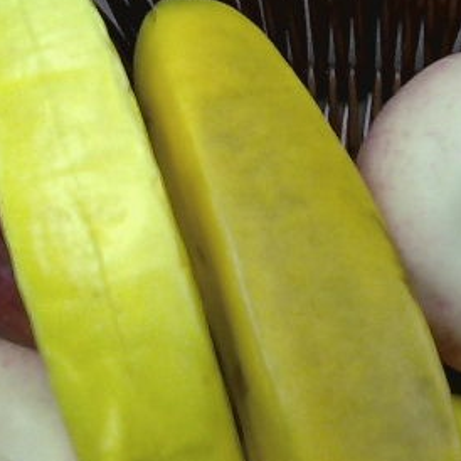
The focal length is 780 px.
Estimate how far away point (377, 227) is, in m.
0.162
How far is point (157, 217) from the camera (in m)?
0.157
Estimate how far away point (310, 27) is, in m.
0.225
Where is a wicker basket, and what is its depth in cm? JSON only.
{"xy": [364, 0], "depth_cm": 21.0}
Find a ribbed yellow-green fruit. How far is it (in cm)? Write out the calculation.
Position in the image: (333, 376)
Opposite edges: (205, 295), (389, 241)
Apparent size = √((389 − 205)² + (295 − 241)²) = 192 px
Real size ≈ 3.9 cm
Depth = focal length × real size ÷ apparent size = 780 × 3.9 ÷ 192 = 15.8 cm
